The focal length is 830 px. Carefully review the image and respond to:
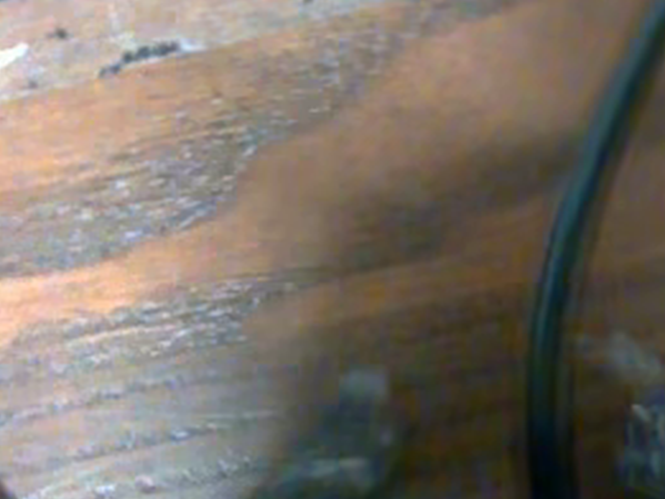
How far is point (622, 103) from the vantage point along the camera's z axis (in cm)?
9.8

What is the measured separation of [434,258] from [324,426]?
0.94 inches

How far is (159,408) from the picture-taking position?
10.8 centimetres

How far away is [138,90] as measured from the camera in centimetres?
11.2

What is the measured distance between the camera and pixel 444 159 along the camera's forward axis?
0.338ft

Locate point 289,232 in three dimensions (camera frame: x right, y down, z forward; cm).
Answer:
(-0.5, -0.2, 10.6)

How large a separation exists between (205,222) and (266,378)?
21 mm

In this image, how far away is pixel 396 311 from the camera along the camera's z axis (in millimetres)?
103

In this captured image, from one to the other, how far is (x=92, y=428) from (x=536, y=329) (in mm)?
55

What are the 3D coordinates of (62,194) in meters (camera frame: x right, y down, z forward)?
(-0.033, -0.007, 0.113)

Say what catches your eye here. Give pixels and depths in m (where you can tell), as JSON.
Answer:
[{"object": "tabletop", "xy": [72, 222], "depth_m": 0.112}, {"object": "thin black cable", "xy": [566, 222]}]

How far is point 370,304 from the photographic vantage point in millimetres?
104

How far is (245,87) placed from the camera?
10.9 cm

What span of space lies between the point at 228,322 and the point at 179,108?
2.8 centimetres

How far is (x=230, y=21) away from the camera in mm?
110
